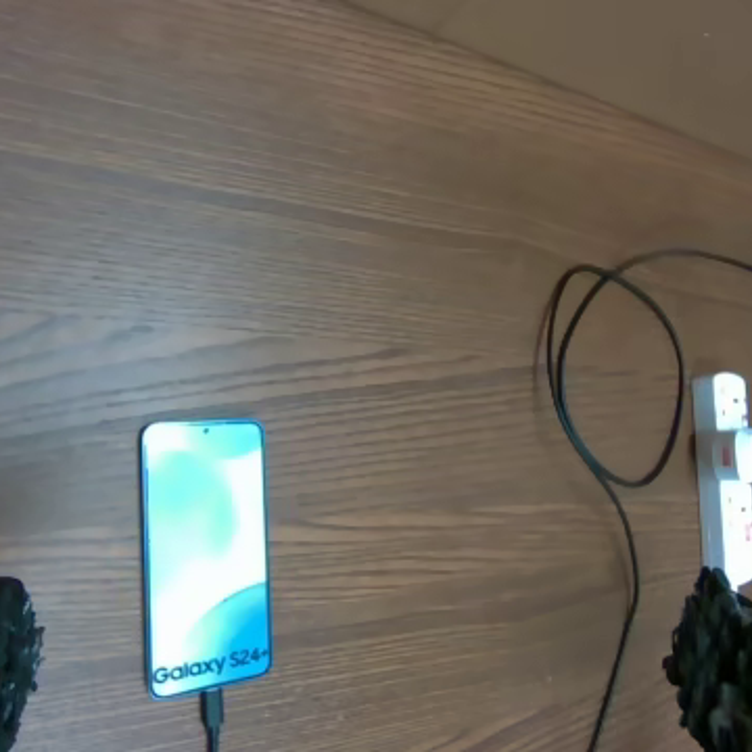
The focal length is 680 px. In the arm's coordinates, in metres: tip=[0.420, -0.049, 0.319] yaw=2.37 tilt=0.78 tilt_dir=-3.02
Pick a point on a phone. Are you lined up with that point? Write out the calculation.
Phone: at (201, 456)
Spot straight below the gripper: (46, 497)
Gap right in the picture ≈ 0.084 m
Gap up in the picture ≈ 0.024 m
Picture right, in the arm's axes = (cos(yaw), sin(yaw)) = (cos(2.37), sin(2.37)) = (-0.717, 0.697)
Picture up, in the arm's axes = (-sin(yaw), cos(yaw)) = (-0.697, -0.717)
Move = gap right * picture right + gap up * picture up = 0.084 * (-0.717, 0.697) + 0.024 * (-0.697, -0.717) = (-0.077, 0.041) m
Target = tip + move = (0.420, -0.049) + (-0.077, 0.041) = (0.343, -0.008) m
Distance to move = sqrt((-0.077)^2 + 0.041^2) = 0.087 m
Lined up (within 0.02 m)? 0.087 >= 0.02, so no
